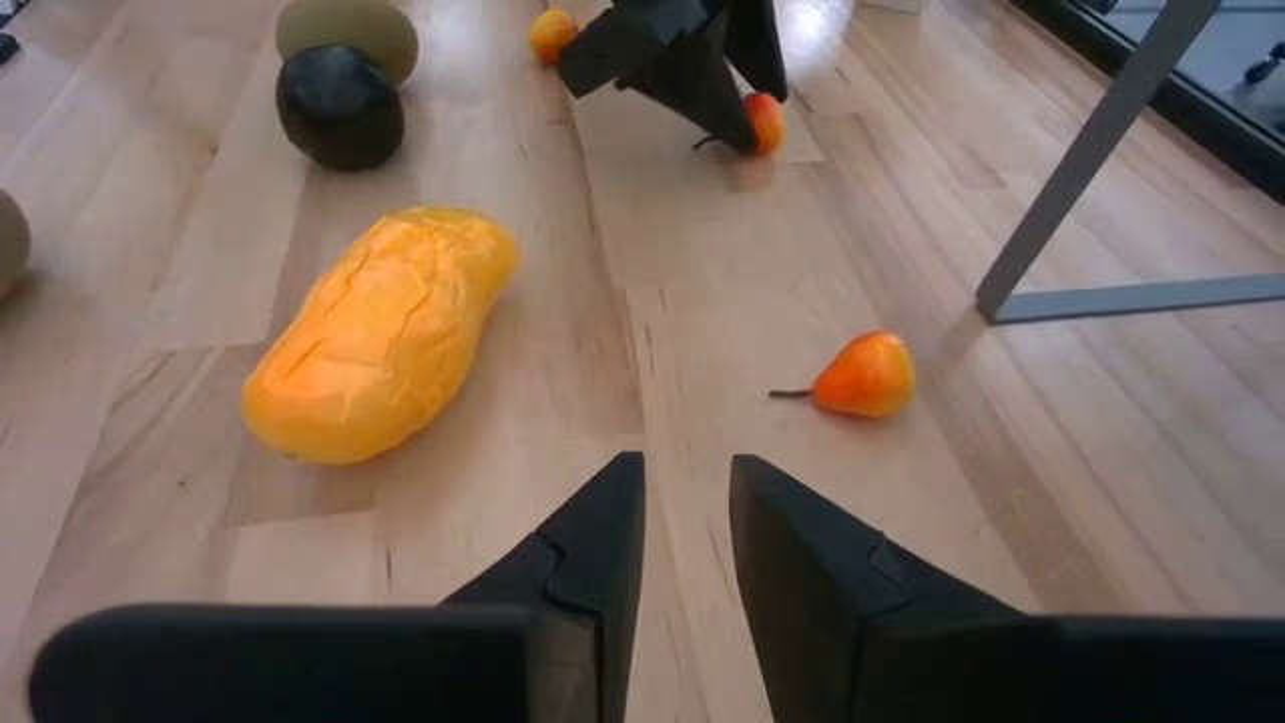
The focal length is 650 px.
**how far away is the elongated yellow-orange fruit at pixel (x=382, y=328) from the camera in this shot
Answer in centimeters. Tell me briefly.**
About 19.3 cm.

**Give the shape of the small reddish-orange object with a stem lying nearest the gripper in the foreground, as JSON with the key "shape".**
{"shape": "pear-shaped"}

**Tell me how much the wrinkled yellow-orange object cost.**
Can't tell from the photo.

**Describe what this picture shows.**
Several fruit-like objects in orange, red, olive-brown and black lie on a light wooden surface, with black gripper fingers in the foreground and another black gripper at one of the small orange-red objects near the top.

